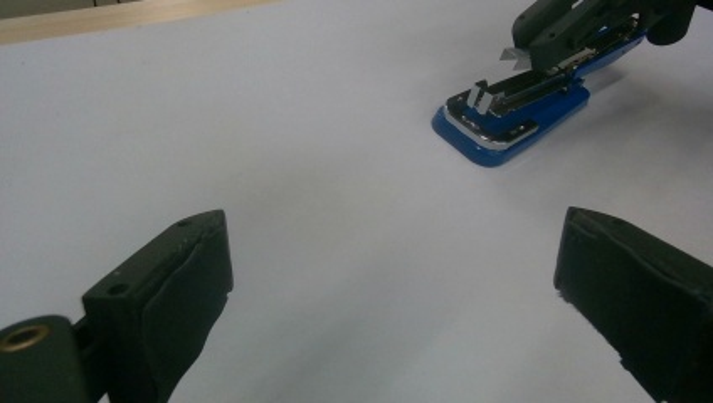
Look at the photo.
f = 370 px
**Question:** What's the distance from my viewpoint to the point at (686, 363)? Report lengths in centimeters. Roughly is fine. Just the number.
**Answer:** 6

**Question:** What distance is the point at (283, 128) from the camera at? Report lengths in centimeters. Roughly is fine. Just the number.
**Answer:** 24

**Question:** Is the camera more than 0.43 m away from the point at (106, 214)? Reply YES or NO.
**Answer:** NO

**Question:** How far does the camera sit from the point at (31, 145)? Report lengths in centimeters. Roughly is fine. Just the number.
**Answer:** 21

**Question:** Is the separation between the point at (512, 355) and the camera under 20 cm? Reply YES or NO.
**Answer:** YES

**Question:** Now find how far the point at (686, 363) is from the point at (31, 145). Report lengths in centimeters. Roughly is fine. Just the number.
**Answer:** 29

